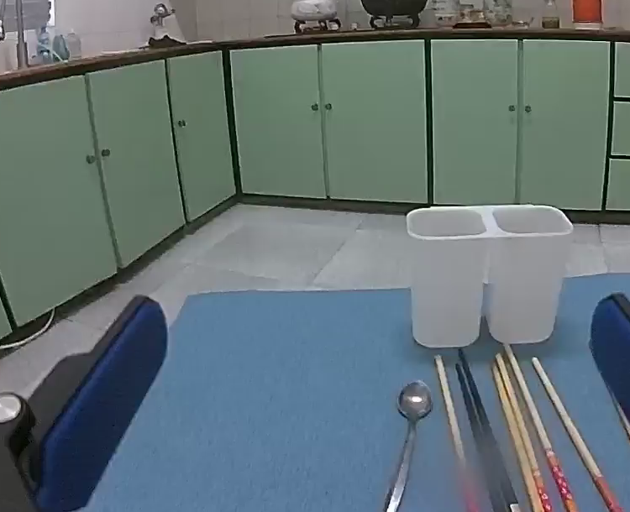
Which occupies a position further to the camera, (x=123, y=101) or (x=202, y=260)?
(x=202, y=260)

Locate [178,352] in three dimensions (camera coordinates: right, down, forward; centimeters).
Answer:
(-14.2, 10.3, 52.0)

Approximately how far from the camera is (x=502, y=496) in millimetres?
316

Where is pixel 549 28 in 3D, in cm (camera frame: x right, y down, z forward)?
(90.0, -86.0, 170.1)

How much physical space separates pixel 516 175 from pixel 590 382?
1.695m

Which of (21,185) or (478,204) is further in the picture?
(478,204)

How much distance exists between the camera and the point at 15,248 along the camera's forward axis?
4.432ft

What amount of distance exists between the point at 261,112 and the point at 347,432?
2049 mm

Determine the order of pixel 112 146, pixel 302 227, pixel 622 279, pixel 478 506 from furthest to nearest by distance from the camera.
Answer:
pixel 302 227, pixel 112 146, pixel 622 279, pixel 478 506

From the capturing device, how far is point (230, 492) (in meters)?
0.352

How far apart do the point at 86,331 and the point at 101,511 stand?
1295 millimetres

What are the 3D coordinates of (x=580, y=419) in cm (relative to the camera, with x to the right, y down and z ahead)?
(20.7, 14.2, 36.7)

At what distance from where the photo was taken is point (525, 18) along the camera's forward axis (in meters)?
2.064

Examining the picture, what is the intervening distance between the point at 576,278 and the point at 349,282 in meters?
1.140

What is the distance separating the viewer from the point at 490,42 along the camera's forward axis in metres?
1.755

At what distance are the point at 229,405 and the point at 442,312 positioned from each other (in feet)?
0.693

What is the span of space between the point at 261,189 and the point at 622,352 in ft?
7.875

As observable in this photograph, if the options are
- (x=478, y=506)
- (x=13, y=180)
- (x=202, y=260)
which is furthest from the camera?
(x=202, y=260)

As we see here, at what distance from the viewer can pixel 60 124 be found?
56.21 inches

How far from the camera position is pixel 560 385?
1.348ft

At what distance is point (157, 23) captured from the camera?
7.675 ft

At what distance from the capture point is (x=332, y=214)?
2290 mm

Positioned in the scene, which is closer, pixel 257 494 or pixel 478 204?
pixel 257 494
